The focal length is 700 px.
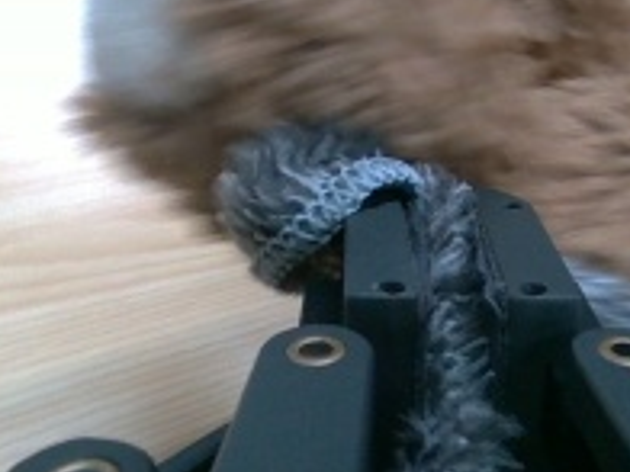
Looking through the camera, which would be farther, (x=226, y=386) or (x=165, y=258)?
(x=165, y=258)

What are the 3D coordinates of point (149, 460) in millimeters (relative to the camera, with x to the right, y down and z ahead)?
(-15, 21, 66)

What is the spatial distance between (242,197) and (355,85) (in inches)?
1.04

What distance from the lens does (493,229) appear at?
0.101 meters

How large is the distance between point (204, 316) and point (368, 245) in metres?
0.131

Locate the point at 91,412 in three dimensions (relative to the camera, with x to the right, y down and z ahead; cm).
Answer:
(-5.9, 4.8, 19.3)

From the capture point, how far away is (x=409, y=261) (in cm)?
9.1

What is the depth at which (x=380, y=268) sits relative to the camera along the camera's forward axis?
90 millimetres

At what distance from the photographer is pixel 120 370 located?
0.202 metres

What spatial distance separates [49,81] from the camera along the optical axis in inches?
10.89

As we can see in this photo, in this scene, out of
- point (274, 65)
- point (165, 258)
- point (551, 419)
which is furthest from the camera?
point (165, 258)

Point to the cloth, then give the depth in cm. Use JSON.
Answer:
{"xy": [432, 354], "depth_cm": 9.3}

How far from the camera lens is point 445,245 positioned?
0.359 feet

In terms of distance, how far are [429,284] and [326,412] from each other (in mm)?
39

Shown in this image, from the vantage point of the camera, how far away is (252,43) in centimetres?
11.2

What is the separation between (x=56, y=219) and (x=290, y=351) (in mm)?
176

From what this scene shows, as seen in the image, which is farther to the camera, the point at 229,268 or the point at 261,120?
the point at 229,268

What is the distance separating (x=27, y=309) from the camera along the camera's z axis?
0.210m
